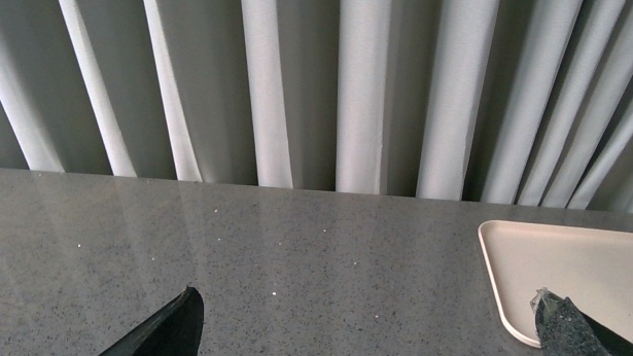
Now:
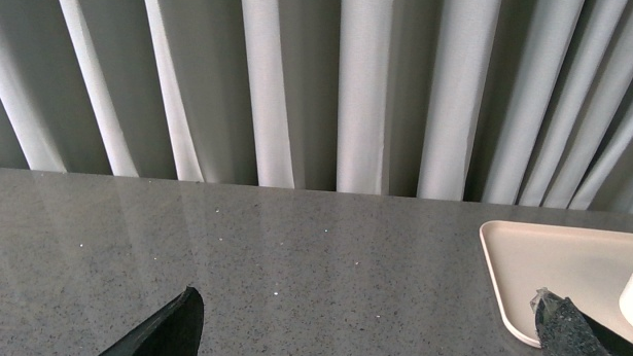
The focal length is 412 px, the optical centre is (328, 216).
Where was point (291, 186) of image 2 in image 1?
[290, 186]
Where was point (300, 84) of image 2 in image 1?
[298, 84]
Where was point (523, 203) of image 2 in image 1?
[522, 202]
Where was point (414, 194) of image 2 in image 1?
[413, 194]
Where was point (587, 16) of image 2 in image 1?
[585, 16]
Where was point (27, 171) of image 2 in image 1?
[26, 171]
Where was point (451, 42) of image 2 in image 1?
[450, 42]
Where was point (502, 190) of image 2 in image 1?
[501, 190]
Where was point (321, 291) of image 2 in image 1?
[320, 291]
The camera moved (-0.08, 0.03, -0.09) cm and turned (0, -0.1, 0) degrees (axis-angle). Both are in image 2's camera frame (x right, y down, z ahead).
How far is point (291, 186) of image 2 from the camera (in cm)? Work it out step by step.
Match in image 1: (290, 186)
Lens distortion: small
Corrected for the turn = (290, 186) rotated by (0, 0.1, 0) degrees = (291, 186)
Shift in x = 291 - 291 = 0 px, too small to triangulate
Estimated depth ≈ 67.3 cm
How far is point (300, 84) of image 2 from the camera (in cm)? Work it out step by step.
Match in image 1: (298, 84)
Lens distortion: small
Corrected for the turn = (298, 84) rotated by (0, 0.1, 0) degrees = (299, 84)
Shift in x = 299 - 300 = -1 px, too small to triangulate
Estimated depth ≈ 58.5 cm
